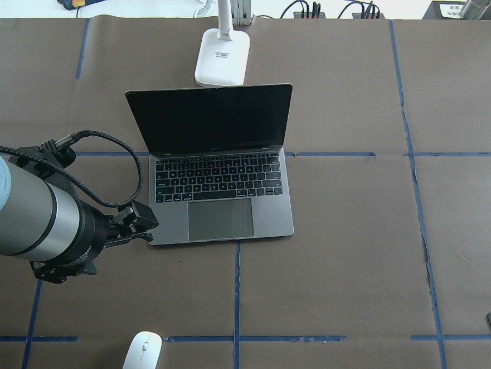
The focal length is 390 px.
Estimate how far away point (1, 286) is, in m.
0.789
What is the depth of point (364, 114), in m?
0.938
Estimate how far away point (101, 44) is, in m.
0.994
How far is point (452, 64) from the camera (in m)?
0.990
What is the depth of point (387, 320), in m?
0.770
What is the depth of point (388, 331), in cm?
76.3
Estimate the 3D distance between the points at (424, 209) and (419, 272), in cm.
14.3
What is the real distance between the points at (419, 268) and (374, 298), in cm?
11.8
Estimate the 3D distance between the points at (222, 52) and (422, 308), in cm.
74.5
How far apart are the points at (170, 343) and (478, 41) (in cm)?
106.0
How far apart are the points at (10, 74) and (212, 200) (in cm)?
61.7
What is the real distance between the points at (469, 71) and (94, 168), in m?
0.947
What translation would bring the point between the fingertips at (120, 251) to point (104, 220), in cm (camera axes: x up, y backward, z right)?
5.0, 11.3, 1.8
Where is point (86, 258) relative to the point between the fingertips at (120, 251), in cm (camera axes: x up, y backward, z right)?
1.0, 13.6, 0.7
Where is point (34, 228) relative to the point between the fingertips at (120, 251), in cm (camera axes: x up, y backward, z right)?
4.9, 23.0, 0.3
